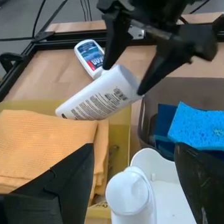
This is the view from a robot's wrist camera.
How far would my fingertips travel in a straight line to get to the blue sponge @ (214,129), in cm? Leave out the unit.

19.0

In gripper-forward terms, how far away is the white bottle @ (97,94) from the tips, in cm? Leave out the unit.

17.9

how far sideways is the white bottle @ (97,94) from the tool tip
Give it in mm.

left 35

